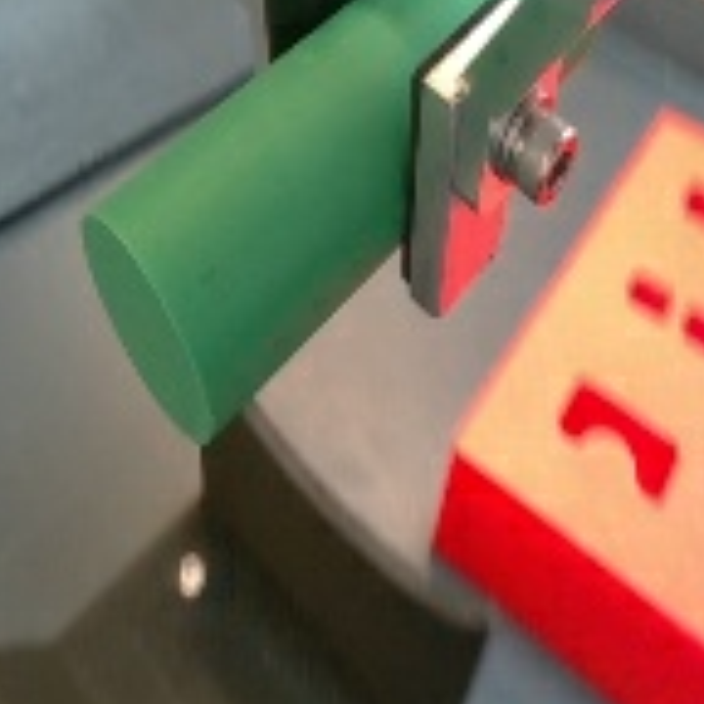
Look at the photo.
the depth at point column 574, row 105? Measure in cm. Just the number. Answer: 50.0
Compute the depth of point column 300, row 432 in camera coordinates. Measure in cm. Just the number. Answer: 33.3
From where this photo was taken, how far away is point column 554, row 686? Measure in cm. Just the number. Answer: 28.3
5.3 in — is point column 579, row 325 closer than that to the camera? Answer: No.
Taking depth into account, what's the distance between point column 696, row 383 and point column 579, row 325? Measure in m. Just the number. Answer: 0.048
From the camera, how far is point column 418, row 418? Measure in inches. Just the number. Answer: 13.6
